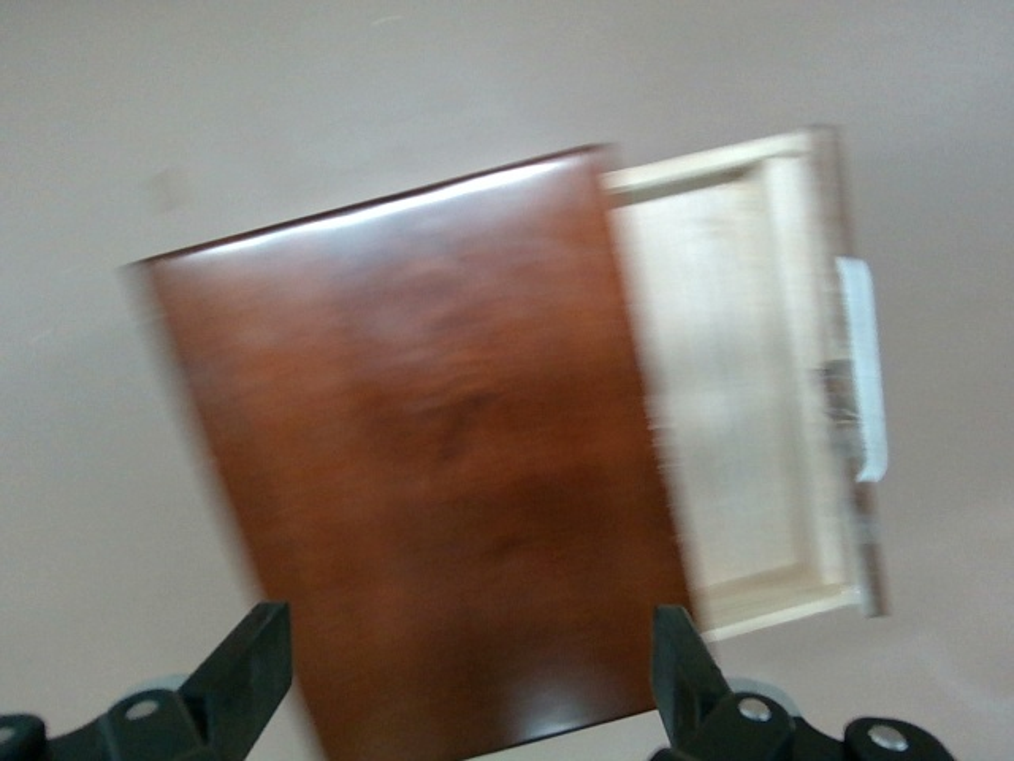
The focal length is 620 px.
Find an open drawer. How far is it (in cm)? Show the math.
Position in the image: (745, 382)
Edge pixels: (723, 147), (811, 614)
Apparent span = sqrt((811 - 723)^2 + (614 - 147)^2) = 475 px
Real span: about 33.2 cm
Distance = focal length * real span / apparent span = 620 * 33.2 / 475 = 43.3 cm
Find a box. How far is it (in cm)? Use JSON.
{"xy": [430, 460], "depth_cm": 34.9}
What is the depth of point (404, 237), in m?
0.324
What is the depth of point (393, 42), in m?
0.495
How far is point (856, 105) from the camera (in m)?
0.527
